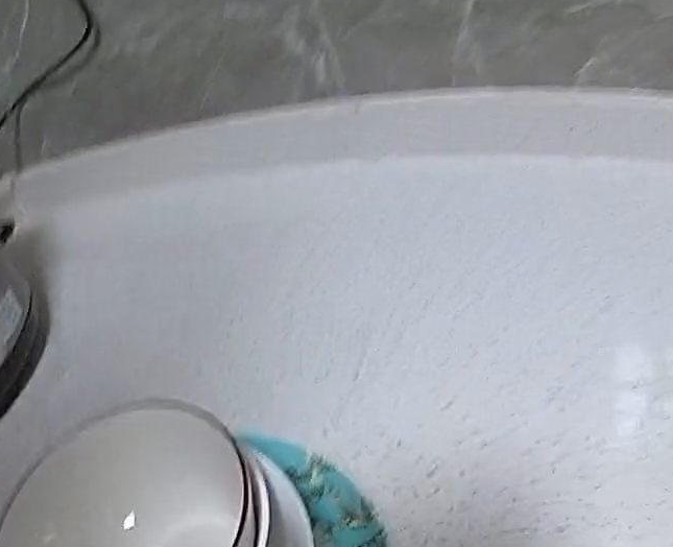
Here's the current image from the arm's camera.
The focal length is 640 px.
**Any bowls in view? Return a boolean.**
True

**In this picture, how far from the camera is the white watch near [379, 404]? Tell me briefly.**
I can't spot any white watch.

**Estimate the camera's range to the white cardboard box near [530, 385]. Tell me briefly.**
I don't see a white cardboard box.

**In three-dimensional space, how far apart are the spot at [519, 466] and the spot at [82, 369]? Answer in a sentence.**
The Euclidean distance from the spot at [519, 466] to the spot at [82, 369] measures 337 mm.

